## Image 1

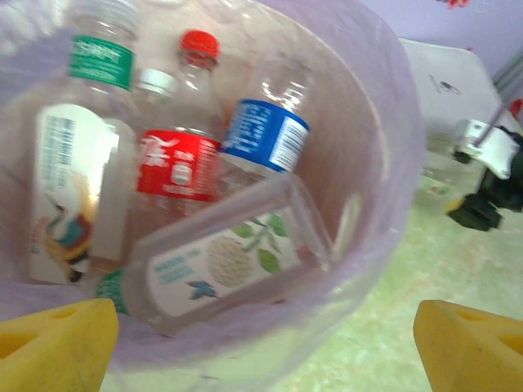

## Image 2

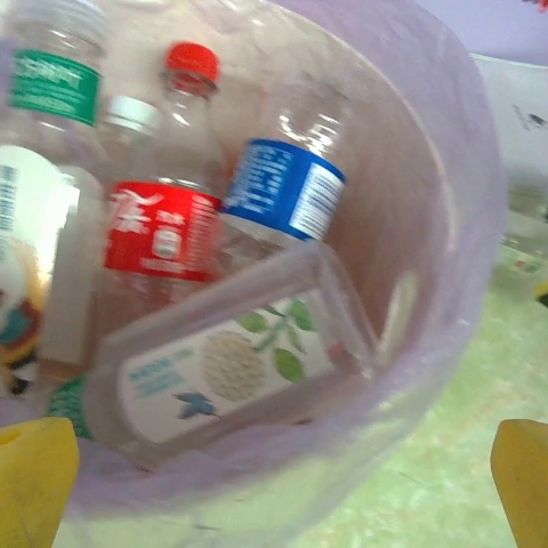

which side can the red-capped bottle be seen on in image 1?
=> Left
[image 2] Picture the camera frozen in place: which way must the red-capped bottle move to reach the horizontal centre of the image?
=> Right
